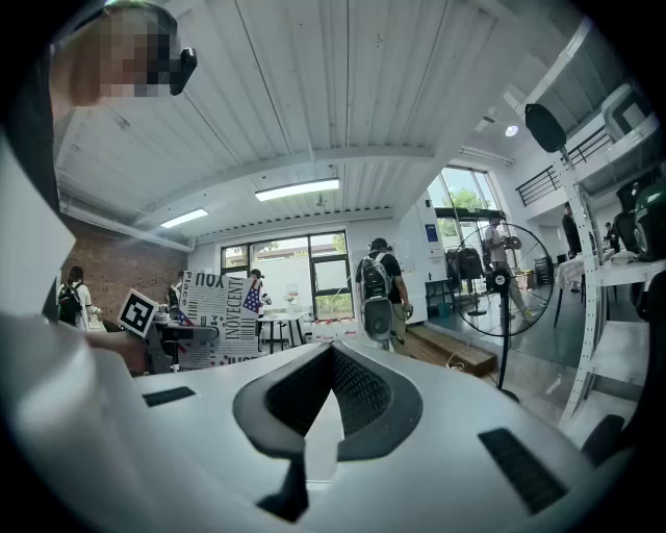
- Along the viewing direction, how far away is the white ribbed ceiling near <312, 126>? Use a full sentence.
- The distance between the camera and the white ribbed ceiling near <312, 126> comes out to 1.46 metres.
- What's the depth of pixel <408, 174> in this frame? Use a full sentence.
- Measured from the camera, pixel <408, 174> is 2.44 metres away.
- Depth difference? pixel <307, 287> vs. pixel <335, 201>. Use a full sentence.
- Taking pixel <335, 201> as the reference, pixel <307, 287> is farther away by 0.69 metres.
- pixel <284, 129> or pixel <474, 282> nearer to camera
Use a full sentence.
- Of pixel <284, 129> and pixel <474, 282>, nearest the camera position is pixel <284, 129>.
- How far off is pixel <307, 224> from whoever took this picture? Use a full sentence.
- Pixel <307, 224> lies at roughly 3.78 metres from the camera.
